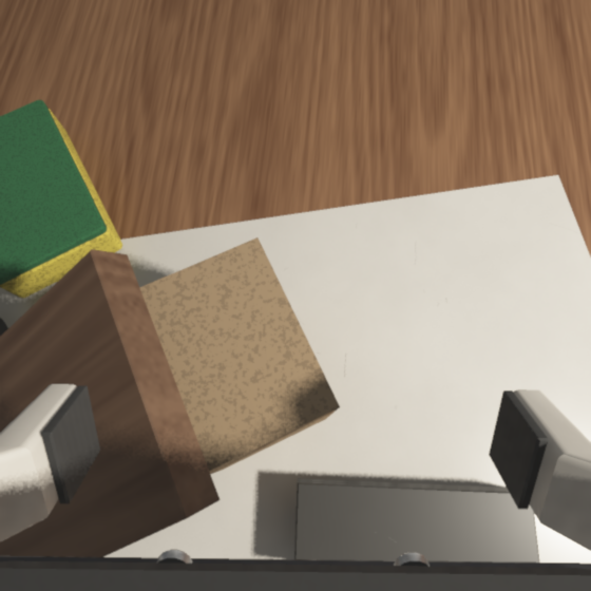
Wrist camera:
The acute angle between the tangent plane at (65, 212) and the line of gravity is 90°.
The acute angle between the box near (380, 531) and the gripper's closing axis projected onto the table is 2°.
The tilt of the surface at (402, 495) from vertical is 90°.
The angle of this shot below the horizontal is 72°.
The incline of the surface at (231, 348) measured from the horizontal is 0°.
